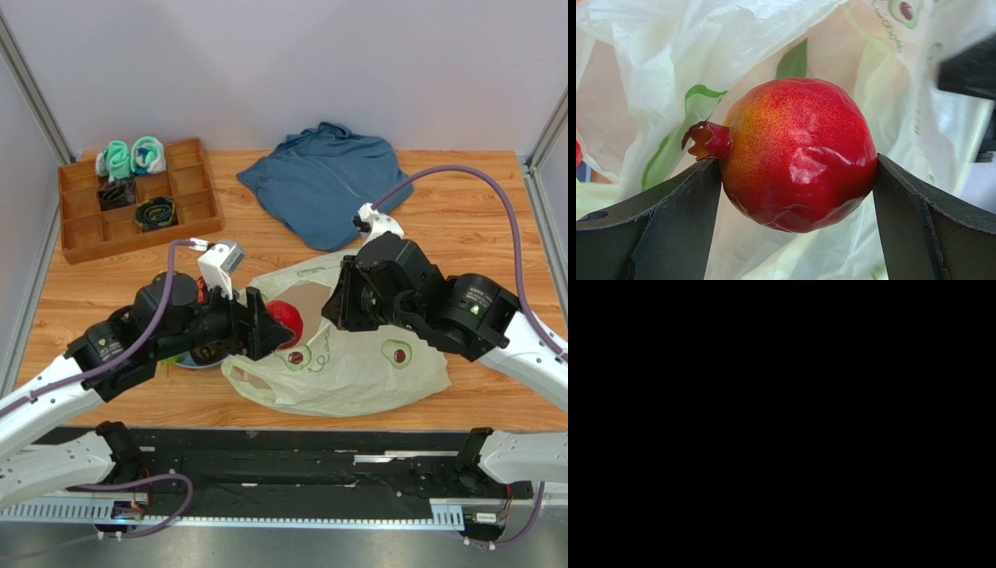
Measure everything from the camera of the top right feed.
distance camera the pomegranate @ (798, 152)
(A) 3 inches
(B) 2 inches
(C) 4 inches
C

